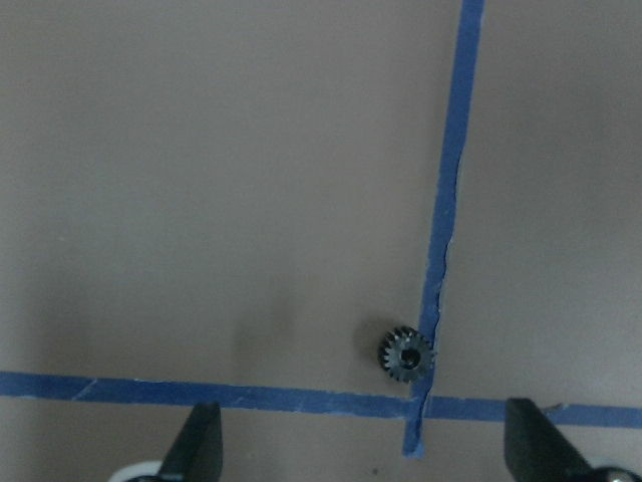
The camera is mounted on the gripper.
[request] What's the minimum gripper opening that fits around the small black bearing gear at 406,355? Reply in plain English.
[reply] roughly 24 millimetres
